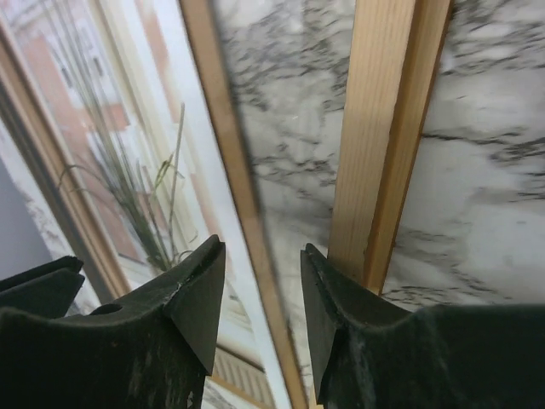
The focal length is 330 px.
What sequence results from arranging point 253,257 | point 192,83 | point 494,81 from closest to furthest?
point 494,81
point 192,83
point 253,257

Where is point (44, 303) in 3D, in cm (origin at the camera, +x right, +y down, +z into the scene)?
(-11.6, 4.9, 16.5)

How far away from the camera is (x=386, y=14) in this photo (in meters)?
0.09

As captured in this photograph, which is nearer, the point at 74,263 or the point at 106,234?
the point at 74,263

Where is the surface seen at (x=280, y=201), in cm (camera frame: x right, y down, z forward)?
(0.3, -0.3, 15.7)

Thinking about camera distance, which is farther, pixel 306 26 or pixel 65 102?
pixel 65 102

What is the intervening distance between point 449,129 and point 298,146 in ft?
0.18

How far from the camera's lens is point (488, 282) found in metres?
0.12

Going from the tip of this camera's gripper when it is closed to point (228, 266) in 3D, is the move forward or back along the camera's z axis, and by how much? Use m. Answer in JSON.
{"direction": "forward", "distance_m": 0.055}

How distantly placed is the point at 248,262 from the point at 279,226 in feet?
0.12

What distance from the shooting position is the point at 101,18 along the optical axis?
165 mm

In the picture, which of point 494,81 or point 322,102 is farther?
point 322,102

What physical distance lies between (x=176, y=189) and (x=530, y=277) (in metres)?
0.17

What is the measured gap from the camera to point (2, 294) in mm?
157

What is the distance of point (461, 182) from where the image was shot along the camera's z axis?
0.11 meters

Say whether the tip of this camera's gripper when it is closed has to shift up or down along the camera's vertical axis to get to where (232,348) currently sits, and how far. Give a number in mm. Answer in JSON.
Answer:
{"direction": "down", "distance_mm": 90}

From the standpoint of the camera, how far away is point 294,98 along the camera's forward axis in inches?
5.03

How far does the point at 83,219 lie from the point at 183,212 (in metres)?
0.16

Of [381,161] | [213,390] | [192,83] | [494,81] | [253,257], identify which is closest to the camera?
[494,81]

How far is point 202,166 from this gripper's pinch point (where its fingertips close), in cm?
5.8

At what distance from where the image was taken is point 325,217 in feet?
0.48

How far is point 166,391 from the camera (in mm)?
75

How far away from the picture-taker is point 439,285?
0.13 m

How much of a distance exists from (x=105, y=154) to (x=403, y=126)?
0.20m

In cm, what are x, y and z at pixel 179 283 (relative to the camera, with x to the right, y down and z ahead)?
(-2.7, 2.2, 9.6)

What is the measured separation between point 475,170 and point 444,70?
32 mm

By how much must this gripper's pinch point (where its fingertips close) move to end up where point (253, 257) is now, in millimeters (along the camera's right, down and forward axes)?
(-6, 9, 38)
